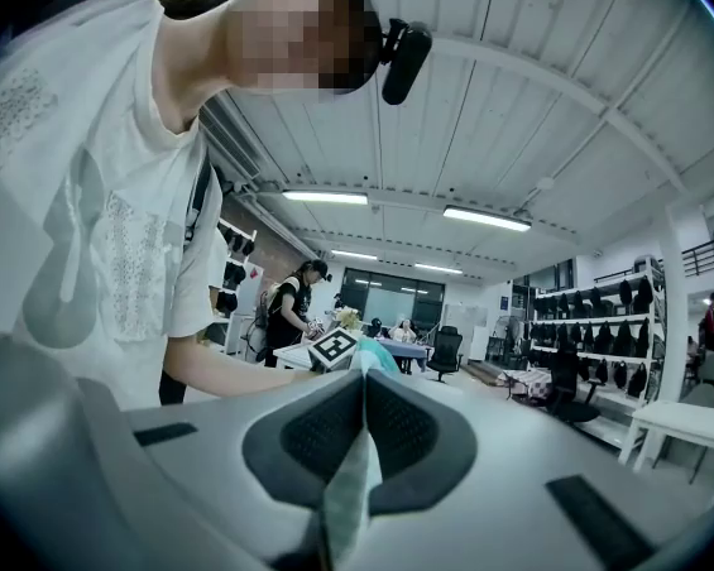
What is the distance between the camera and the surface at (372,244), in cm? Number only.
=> 458.3
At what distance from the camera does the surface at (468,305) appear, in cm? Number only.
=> 496.4
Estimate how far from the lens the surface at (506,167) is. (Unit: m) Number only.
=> 1.524
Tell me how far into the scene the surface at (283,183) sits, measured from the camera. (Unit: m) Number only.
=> 2.833
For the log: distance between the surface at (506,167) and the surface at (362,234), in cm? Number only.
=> 325.5
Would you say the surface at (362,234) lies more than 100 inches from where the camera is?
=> yes
